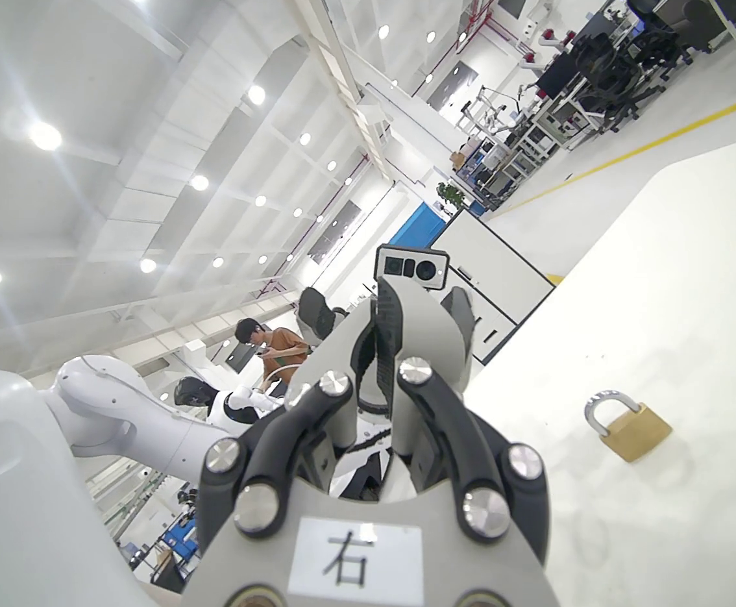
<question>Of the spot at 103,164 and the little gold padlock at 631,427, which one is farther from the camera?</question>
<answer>spot at 103,164</answer>
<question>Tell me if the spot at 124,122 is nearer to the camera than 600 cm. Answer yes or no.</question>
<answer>Yes.</answer>
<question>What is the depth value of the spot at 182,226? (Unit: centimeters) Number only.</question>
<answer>473.6</answer>
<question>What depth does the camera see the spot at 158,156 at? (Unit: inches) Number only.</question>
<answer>140.8</answer>
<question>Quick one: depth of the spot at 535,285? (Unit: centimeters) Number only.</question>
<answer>192.6</answer>
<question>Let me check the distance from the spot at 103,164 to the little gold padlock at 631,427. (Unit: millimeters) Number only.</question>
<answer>4687</answer>
